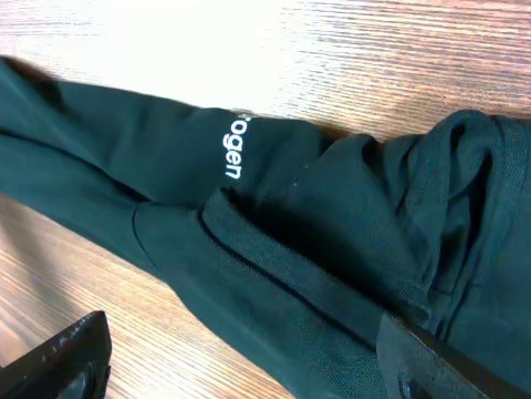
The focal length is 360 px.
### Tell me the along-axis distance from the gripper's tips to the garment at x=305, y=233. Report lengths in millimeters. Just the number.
74

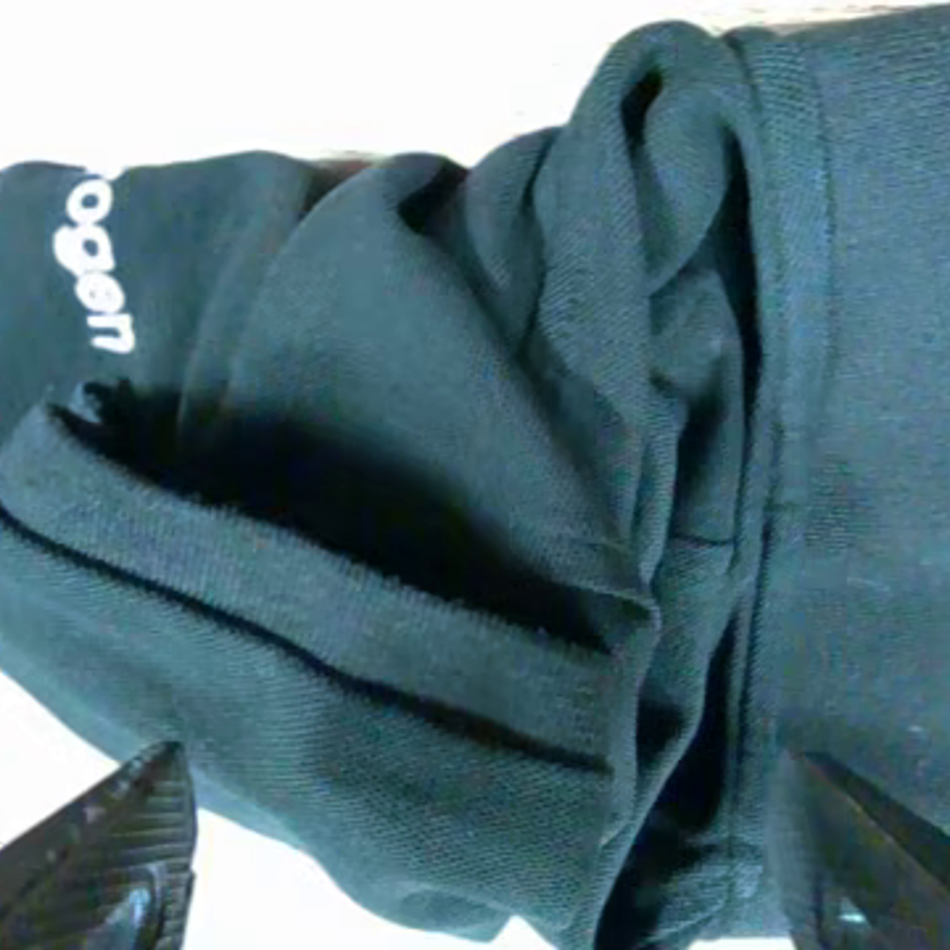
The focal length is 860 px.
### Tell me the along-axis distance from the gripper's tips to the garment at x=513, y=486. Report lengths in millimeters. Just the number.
41

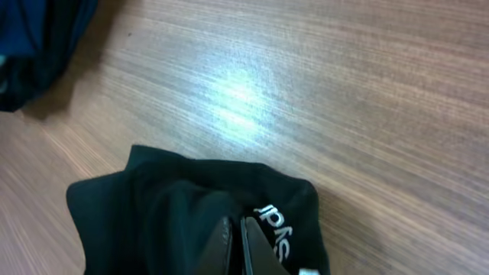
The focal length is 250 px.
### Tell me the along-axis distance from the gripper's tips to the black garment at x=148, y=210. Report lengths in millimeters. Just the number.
87

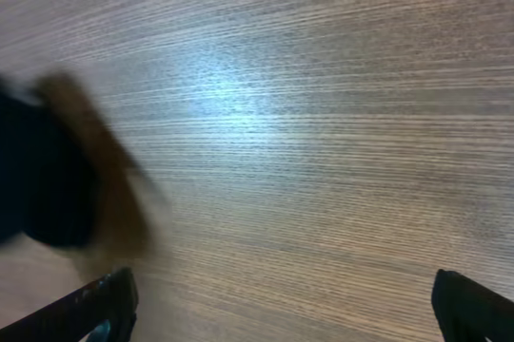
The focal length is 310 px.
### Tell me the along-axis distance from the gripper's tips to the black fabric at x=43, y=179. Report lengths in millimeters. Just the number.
191

